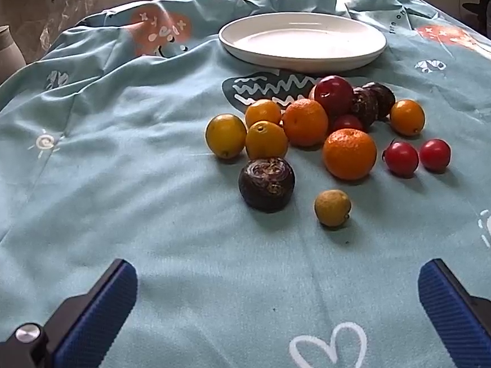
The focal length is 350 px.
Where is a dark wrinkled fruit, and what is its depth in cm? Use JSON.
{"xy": [264, 179], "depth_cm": 25.9}
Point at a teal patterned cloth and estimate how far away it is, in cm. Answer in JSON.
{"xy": [277, 362], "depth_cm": 16.0}
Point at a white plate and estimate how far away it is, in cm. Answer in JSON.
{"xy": [302, 43], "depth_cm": 53.6}
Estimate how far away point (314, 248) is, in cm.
23.4
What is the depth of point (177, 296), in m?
0.20
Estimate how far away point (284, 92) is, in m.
0.41
